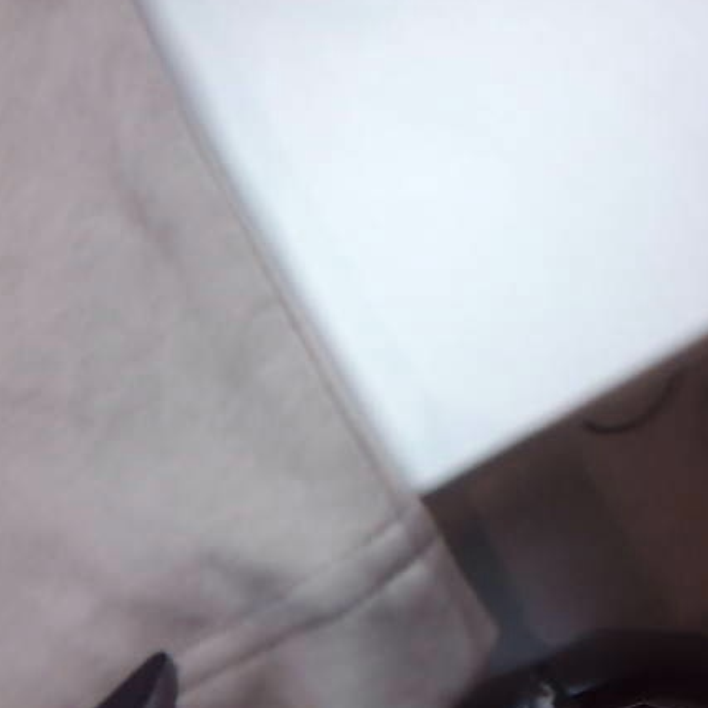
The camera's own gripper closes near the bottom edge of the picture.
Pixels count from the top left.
Which way is the cloth located at (x=131, y=469) from the fingertips, left or right, and how far (cm)? Just the number. Count left as positive. -> 3.9
In the wrist cam view, is the cloth located at (x=131, y=469) up or down from where the gripper points, and by how much (cm)? Just the number. Positive means up. -> 0.5
Determine the axial distance between the fingertips and the cloth located at (x=131, y=469). Answer in cm. Just the number. -> 3.5
